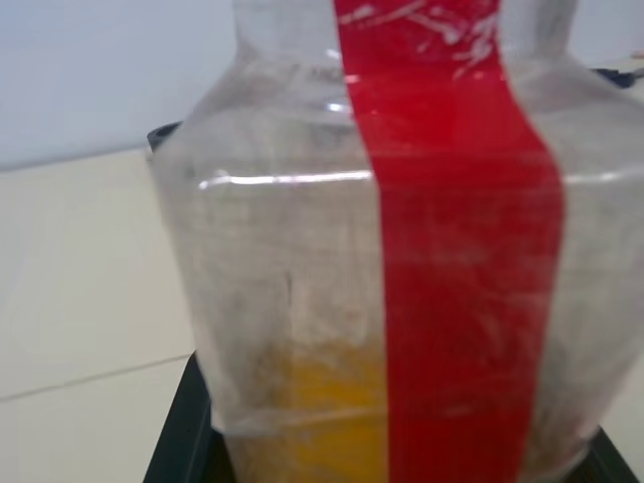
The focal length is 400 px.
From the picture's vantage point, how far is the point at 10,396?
182 millimetres

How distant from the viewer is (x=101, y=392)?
179 mm

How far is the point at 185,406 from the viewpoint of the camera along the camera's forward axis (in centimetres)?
6.4

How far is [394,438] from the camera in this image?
0.065m

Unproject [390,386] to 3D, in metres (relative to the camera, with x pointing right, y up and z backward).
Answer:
(0.015, -0.032, -0.088)

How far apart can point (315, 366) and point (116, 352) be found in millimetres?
148

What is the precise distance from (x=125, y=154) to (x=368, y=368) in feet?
1.521

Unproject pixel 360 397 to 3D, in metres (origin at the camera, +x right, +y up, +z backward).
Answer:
(0.007, -0.030, -0.076)

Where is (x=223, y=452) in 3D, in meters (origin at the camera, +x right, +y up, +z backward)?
(-0.016, -0.032, -0.060)

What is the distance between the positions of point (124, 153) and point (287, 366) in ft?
1.497

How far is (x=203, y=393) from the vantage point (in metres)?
0.064

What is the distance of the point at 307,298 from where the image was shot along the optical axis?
0.516 ft

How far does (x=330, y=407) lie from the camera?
7.2 cm

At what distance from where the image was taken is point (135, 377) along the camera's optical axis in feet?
0.607

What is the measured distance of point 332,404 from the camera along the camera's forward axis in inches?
2.88
